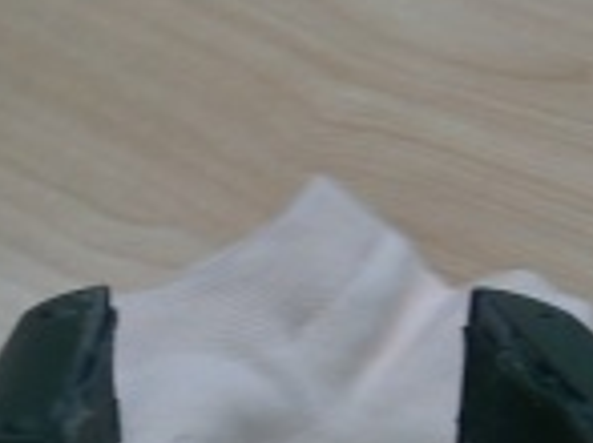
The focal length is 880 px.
<question>How much extra depth does the surface at column 530, row 62 have over the surface at column 510, row 263? I need it in inches. Number only.</question>
<answer>1.6</answer>
<question>Is it the case that the surface at column 473, row 14 is closer to the camera than the surface at column 417, row 324? Write 1 for yes and 0 for no.</question>
<answer>0</answer>
<question>Estimate depth: the surface at column 42, row 388. I need it in inches. Number only.</question>
<answer>3.1</answer>
<question>Distance from camera to the surface at column 219, row 235: does it exceed 4 inches? Write 1 for yes and 0 for no.</question>
<answer>1</answer>
